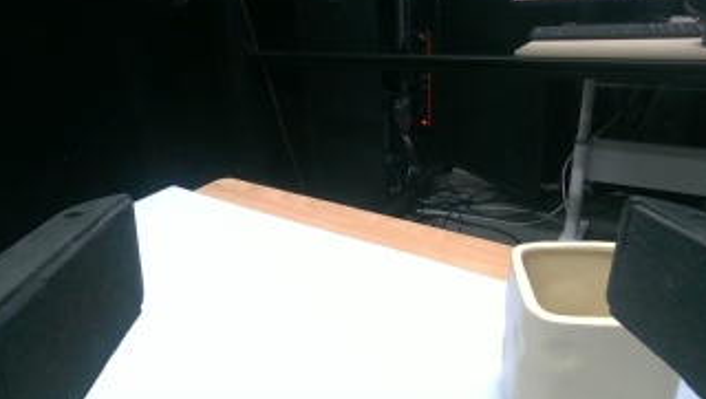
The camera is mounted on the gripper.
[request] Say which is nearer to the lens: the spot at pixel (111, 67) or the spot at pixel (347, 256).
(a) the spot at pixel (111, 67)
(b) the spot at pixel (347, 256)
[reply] b
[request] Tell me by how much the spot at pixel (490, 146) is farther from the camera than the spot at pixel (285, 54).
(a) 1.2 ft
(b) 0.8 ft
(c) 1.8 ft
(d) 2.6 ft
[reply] c
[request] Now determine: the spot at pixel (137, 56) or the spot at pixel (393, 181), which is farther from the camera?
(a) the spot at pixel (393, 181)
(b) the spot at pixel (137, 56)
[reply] a
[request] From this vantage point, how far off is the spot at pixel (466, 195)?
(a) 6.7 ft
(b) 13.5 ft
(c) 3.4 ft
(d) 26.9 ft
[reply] a
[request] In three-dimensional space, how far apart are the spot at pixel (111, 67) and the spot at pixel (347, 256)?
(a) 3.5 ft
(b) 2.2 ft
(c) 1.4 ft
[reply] a
